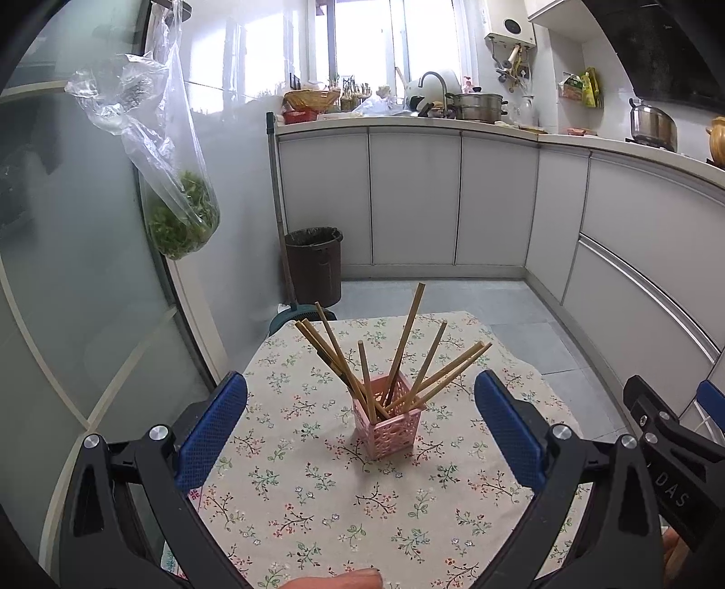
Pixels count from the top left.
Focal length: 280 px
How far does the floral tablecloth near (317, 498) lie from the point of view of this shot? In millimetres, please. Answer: 296 mm.
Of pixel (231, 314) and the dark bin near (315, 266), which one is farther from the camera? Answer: The dark bin near (315, 266).
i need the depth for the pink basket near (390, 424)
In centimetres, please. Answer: 30.4 cm.
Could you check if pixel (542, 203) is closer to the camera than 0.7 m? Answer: No.
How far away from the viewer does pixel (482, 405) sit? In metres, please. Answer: 0.103 m.
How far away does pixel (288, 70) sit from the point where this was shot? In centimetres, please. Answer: 107.3 cm.
